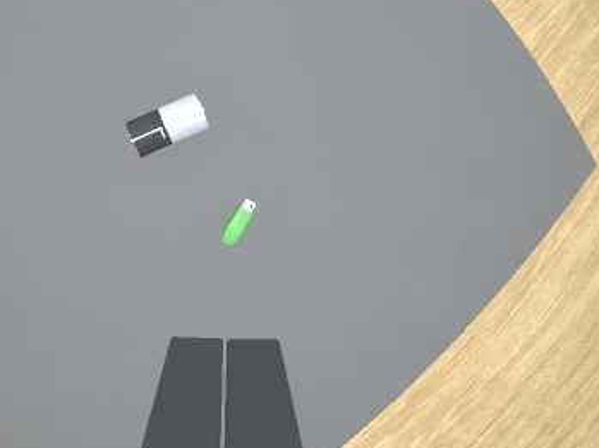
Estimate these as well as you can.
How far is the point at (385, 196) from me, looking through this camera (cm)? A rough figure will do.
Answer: 35
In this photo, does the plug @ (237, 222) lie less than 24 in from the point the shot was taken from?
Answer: yes
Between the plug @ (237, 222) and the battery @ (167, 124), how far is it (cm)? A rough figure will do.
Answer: 8
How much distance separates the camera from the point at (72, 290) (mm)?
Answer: 302
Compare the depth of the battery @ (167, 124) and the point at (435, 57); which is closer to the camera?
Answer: battery @ (167, 124)
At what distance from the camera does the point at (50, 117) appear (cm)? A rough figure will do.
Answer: 29
